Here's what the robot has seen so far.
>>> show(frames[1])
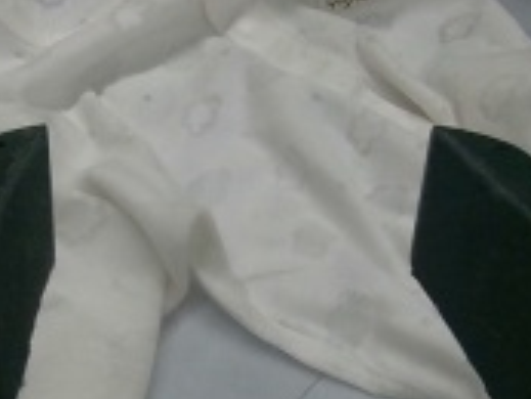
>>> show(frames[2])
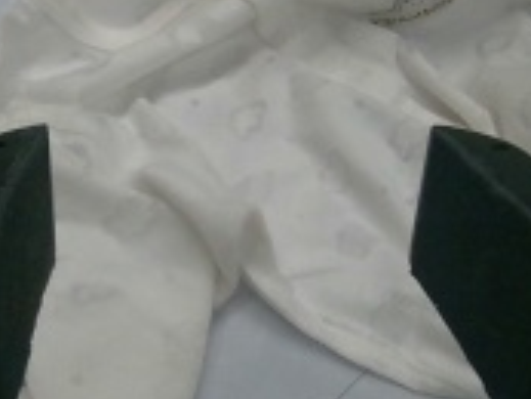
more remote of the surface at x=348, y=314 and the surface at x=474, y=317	the surface at x=348, y=314
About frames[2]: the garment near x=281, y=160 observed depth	0.245 meters
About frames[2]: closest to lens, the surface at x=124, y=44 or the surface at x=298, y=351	the surface at x=298, y=351
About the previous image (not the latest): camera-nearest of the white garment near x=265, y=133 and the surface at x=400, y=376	the surface at x=400, y=376
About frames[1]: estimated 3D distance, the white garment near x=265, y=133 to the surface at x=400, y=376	0.095 meters
